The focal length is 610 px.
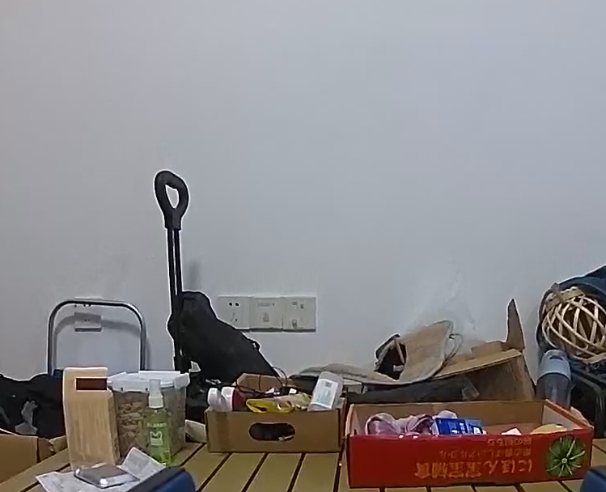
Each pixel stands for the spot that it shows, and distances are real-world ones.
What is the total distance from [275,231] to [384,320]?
359 millimetres

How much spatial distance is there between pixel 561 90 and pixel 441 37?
358 mm

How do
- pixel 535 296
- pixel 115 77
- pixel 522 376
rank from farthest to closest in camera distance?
pixel 115 77, pixel 535 296, pixel 522 376

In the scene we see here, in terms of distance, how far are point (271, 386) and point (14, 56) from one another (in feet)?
4.284

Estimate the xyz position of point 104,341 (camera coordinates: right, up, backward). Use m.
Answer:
(-0.541, -0.244, -1.559)

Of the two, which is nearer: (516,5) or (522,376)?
(522,376)

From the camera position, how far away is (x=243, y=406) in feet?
3.141

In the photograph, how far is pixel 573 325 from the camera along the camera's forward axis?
130.0 centimetres

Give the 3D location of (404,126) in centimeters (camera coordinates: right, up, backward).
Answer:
(25.8, 31.3, -153.6)

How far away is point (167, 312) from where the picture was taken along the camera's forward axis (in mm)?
1549

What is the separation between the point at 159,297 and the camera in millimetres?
1558

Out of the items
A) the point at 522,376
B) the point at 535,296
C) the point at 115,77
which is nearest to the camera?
the point at 522,376

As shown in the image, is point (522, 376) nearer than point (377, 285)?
Yes

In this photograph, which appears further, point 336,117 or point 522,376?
point 336,117

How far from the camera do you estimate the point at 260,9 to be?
160.5 cm

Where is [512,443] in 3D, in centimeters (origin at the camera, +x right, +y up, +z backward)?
(25.8, -24.4, -68.9)

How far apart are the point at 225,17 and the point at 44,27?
0.583 m

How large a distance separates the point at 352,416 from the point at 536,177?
0.936 m

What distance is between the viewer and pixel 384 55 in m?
1.560

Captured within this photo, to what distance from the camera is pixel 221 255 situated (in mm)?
1556

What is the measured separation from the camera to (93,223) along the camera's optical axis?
1.593m

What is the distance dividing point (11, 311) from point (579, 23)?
5.926 feet

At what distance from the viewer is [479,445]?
2.277ft
